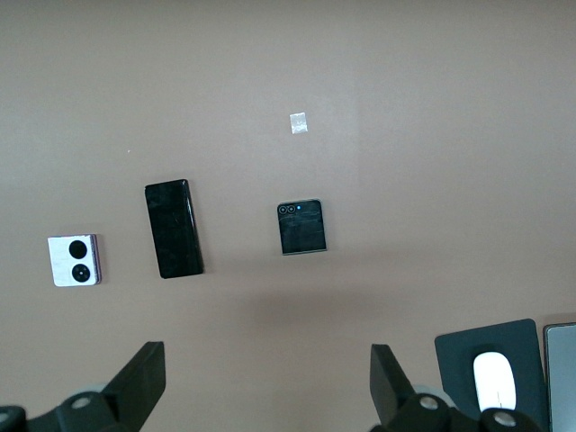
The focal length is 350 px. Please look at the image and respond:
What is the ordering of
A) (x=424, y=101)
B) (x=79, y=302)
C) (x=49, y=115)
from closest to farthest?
(x=424, y=101) < (x=49, y=115) < (x=79, y=302)

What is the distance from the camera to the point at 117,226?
0.584 metres

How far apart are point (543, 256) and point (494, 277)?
3.16 inches

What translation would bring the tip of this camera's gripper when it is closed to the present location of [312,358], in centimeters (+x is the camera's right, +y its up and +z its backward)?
(4.7, -17.3, -42.4)

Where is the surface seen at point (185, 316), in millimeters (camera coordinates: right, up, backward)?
(-179, -165, -595)

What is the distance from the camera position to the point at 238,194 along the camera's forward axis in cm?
56.3

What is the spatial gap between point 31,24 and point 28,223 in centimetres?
32.0

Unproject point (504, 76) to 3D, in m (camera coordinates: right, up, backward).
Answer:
(0.317, 0.212, -0.513)

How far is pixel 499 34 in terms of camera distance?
1.660ft

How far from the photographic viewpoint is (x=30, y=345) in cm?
62.1

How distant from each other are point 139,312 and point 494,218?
0.605 meters

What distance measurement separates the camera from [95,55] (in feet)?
1.795

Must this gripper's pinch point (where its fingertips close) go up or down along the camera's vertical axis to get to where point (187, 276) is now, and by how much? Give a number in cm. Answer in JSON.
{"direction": "down", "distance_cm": 3.3}

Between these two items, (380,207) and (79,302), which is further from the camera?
(79,302)

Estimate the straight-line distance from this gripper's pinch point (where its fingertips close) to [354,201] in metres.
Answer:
0.413

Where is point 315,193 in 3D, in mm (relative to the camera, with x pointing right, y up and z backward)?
(39, 41, -554)

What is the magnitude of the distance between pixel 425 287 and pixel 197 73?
496mm

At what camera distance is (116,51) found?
54.4 centimetres

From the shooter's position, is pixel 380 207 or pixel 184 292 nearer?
pixel 380 207

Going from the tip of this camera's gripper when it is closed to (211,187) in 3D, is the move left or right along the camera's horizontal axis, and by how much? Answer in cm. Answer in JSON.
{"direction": "left", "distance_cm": 11.7}

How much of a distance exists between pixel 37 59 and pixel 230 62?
31.4cm

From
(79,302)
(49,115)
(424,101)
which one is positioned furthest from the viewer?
(79,302)

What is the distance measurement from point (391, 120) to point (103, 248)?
0.517 meters

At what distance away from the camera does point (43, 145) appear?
0.572 metres

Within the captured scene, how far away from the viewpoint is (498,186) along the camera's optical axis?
534 mm

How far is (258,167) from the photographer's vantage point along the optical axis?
555 mm

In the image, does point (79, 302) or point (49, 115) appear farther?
point (79, 302)
